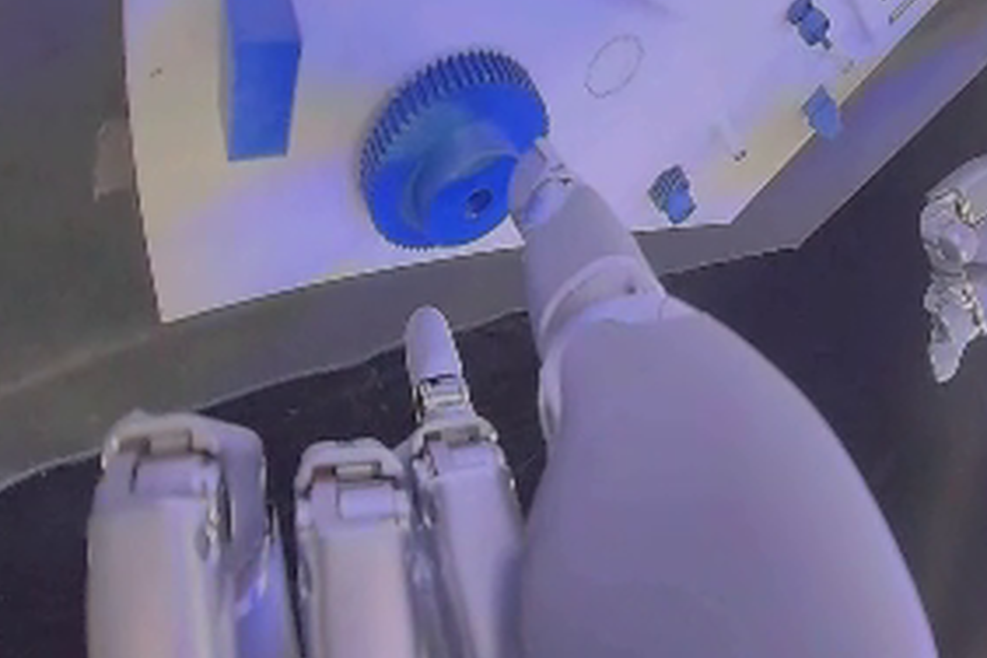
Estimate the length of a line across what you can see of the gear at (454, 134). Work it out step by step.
Physical size ≈ 5.7 cm
Opposite edges: (401, 246), (493, 54)
Size in pixels = √((493 - 401)² + (246 - 54)²) = 213 px
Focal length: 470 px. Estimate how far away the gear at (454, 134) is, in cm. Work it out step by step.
Distance from the camera = focal length × physical size / size in pixels = 470 × 5.7 / 213 = 12.6 cm
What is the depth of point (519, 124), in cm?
13.3
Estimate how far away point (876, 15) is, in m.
0.203
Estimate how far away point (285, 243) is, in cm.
13.4
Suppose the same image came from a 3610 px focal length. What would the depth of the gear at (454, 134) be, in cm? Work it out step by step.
Distance from the camera = focal length × physical size / size in pixels = 3610 × 5.7 / 213 = 96.6 cm
